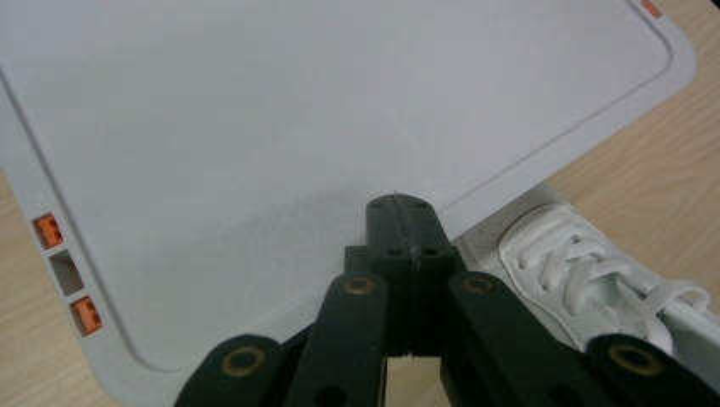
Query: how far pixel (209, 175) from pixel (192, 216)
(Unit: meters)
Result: 0.014 meters
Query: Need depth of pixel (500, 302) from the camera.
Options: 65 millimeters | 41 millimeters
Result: 65 millimeters
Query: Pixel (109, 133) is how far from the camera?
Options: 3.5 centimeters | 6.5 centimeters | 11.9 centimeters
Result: 11.9 centimeters
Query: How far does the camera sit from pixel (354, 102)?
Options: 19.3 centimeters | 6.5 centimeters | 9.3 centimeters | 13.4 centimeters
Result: 13.4 centimeters
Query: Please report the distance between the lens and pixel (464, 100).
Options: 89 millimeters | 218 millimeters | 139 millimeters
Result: 139 millimeters
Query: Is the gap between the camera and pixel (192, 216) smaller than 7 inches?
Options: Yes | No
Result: Yes
